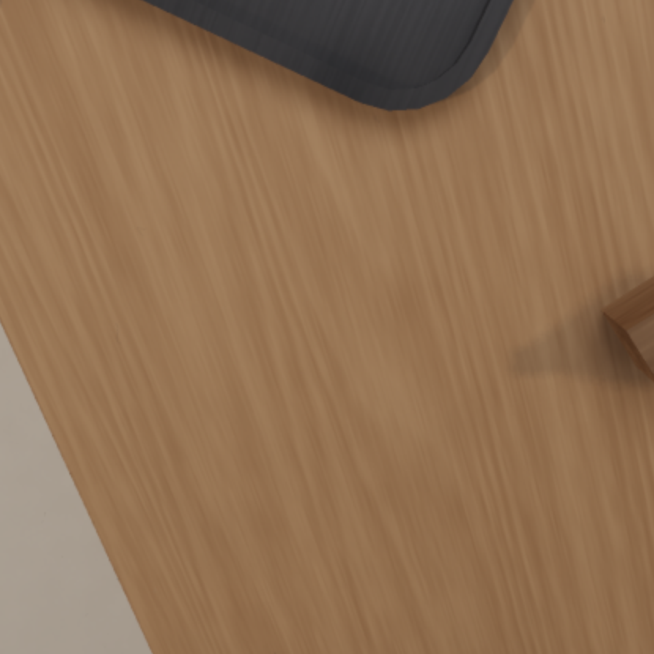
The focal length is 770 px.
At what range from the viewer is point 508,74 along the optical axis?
0.816 feet

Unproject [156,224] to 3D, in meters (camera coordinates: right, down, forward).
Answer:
(-0.058, -0.035, 0.264)

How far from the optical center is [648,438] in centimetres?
28.4

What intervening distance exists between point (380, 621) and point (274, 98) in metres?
0.205

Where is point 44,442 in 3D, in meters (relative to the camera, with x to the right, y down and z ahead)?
(-0.438, 0.178, 1.189)

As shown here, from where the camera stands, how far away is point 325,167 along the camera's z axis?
258 millimetres

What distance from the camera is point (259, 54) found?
23.8 cm

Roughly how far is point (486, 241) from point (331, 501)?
0.113 meters

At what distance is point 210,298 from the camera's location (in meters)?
0.271

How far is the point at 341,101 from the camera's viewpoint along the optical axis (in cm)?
25.2

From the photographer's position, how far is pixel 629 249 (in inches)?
10.39

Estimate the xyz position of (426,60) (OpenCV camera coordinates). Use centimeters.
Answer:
(3.1, -8.4, 24.5)

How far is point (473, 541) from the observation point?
297 millimetres

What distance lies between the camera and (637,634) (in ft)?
1.011
